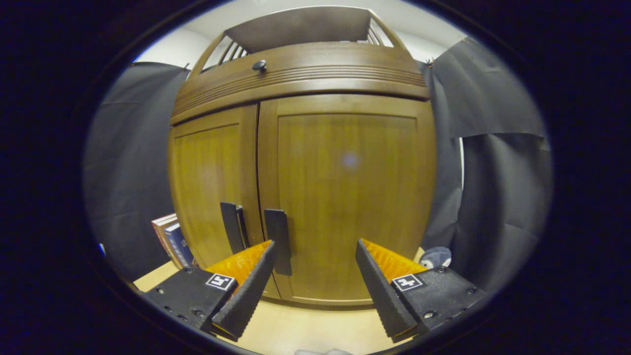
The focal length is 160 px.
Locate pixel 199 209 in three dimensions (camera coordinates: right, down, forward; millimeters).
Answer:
(-241, 65, 255)

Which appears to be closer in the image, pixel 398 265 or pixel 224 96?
pixel 398 265

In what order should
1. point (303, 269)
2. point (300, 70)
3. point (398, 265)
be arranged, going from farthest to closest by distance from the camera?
1. point (303, 269)
2. point (300, 70)
3. point (398, 265)

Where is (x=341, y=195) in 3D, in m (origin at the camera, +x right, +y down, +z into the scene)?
(0.034, 0.021, 0.213)

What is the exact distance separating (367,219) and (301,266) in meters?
0.159

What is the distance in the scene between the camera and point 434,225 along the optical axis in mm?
617

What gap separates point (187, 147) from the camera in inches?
9.21

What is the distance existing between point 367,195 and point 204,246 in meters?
0.373

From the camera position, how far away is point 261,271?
9.3 centimetres

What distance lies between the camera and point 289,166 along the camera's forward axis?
0.705ft

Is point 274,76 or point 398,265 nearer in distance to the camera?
point 398,265

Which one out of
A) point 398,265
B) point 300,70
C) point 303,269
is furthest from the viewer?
point 303,269

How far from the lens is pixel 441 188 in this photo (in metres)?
0.603

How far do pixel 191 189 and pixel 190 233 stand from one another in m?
0.137

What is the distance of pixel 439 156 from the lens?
0.581 m

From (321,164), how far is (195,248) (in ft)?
1.297

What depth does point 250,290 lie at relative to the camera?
0.067 m

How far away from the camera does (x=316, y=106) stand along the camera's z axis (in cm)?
19.0

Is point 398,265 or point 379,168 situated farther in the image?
point 379,168

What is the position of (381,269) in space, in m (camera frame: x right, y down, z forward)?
(0.044, 0.068, 0.084)

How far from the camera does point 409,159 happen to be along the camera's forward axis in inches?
7.39

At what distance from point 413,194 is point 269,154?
8.64 inches

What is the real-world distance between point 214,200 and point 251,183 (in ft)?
0.324
